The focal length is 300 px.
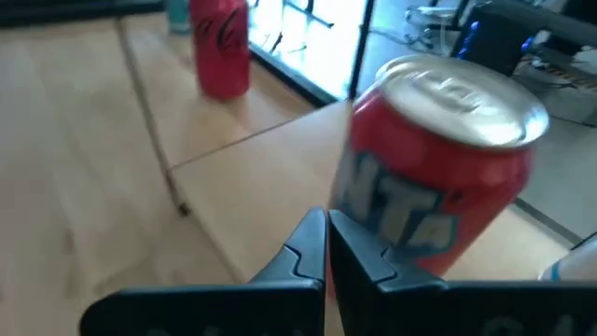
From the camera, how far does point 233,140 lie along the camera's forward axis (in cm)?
32.8

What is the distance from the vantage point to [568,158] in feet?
6.088

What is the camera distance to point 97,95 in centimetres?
35.5

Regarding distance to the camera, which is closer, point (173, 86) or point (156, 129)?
point (156, 129)

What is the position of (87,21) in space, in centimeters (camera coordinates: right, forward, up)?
(-35.6, 49.1, 24.1)

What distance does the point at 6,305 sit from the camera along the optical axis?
0.625 ft

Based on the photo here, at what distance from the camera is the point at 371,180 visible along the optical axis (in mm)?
108

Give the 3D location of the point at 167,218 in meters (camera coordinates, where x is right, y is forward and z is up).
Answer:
(-0.113, 0.249, -0.041)

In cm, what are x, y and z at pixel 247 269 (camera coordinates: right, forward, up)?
(-3.4, 18.0, -6.0)

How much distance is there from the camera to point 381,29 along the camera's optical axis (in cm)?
311.5

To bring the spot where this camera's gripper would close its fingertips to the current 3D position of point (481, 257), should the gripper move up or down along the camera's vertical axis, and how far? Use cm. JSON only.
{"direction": "down", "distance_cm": 4.2}

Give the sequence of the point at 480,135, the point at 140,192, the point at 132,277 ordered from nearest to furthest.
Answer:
the point at 480,135, the point at 132,277, the point at 140,192

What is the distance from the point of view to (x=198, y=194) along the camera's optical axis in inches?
8.43

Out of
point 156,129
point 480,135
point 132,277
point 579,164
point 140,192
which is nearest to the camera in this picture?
point 480,135

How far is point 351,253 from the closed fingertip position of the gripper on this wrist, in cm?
3.8

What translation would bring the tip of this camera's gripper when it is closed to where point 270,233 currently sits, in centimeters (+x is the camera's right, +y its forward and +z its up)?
(-3.3, 9.0, -2.4)

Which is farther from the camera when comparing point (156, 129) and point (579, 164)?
point (579, 164)

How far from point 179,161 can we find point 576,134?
267.4cm

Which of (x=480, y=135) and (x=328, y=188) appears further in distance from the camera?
(x=328, y=188)

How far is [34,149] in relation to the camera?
28.4 centimetres

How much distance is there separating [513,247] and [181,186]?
0.242 meters

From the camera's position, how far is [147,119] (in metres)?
0.336

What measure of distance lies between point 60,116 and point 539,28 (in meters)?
2.769

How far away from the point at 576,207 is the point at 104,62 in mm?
2064

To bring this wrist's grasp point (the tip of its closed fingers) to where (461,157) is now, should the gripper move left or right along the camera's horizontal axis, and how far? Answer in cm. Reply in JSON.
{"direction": "right", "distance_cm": 3.6}

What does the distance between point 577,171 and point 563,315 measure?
2.354 metres

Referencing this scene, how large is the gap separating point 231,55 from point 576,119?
2.749 meters
